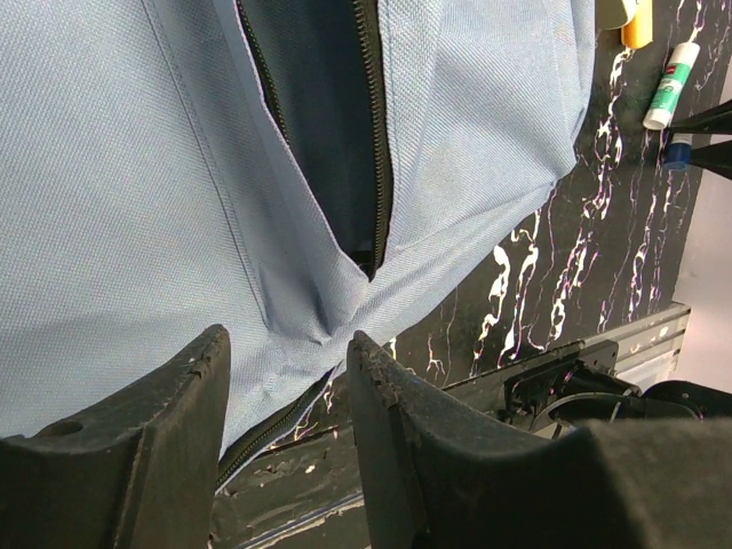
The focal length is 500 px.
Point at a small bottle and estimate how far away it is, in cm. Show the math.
Position in the image: (658, 117)
Endpoints: (653, 129), (690, 42)
Apparent size = √((690 - 653)² + (129 - 42)²) = 95 px
Real size ≈ 8.9 cm
Distance from the camera = focal length · real size / apparent size = 500 · 8.9 / 95 = 46.8 cm
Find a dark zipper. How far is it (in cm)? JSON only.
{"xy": [271, 429], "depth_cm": 22.6}
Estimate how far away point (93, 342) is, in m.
0.182
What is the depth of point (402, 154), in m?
0.167
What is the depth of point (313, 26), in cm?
16.1
